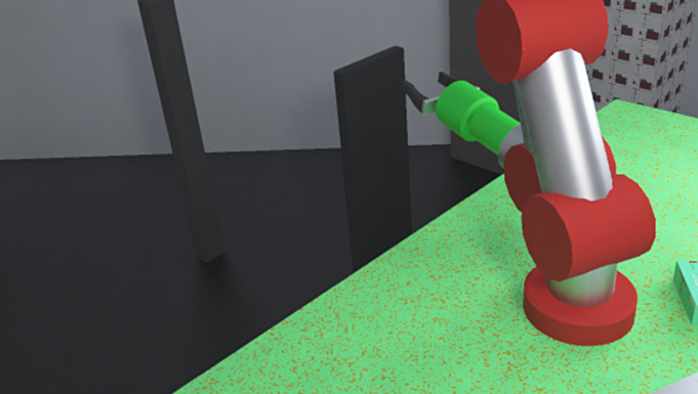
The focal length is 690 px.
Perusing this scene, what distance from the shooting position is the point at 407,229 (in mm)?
2033

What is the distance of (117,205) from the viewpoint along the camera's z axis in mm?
2747

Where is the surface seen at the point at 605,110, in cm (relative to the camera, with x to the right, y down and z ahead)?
(45.6, -15.5, 122.7)

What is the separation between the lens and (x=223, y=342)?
2.005m

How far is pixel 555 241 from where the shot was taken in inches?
27.27

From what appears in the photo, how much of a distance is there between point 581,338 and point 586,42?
0.996 feet

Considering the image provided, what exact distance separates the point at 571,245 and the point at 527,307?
125 mm

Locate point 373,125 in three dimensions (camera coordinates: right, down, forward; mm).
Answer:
(63, -185, 1778)

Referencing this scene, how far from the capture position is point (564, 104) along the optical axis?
68.2 centimetres

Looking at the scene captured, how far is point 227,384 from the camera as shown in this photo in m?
0.728

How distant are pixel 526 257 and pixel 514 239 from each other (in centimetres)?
4.0

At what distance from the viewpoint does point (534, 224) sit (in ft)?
2.373

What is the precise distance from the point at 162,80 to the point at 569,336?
62.73 inches

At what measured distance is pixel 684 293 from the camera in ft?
2.529

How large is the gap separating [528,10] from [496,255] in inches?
13.26

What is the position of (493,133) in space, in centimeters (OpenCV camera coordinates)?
(18.7, -8.2, 89.3)

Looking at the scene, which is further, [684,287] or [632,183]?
[684,287]

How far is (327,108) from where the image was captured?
293.6 cm

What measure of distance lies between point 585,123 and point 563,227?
0.107 meters
